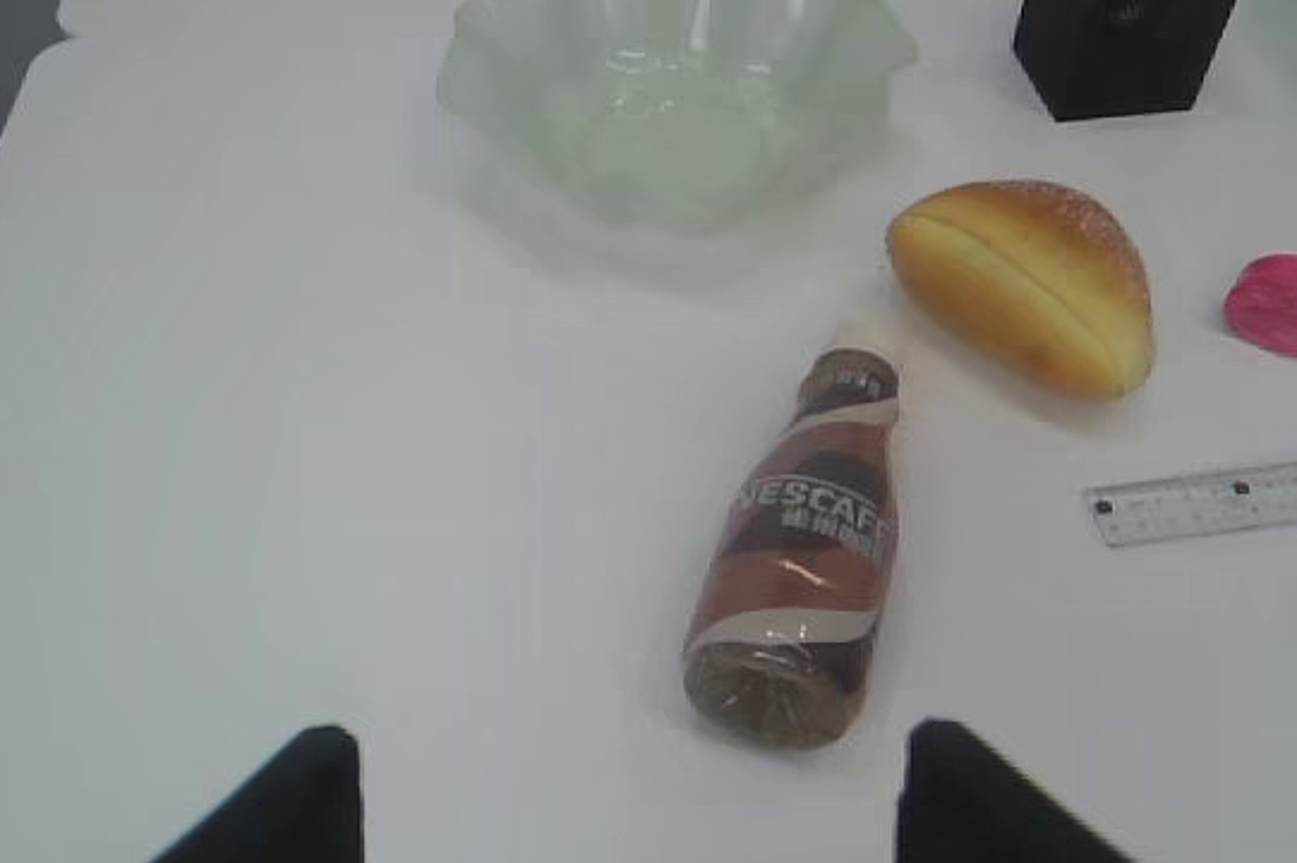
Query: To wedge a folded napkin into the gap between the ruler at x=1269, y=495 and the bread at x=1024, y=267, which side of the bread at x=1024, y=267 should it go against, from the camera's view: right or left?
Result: right
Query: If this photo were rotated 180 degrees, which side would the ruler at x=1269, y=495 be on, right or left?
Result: left
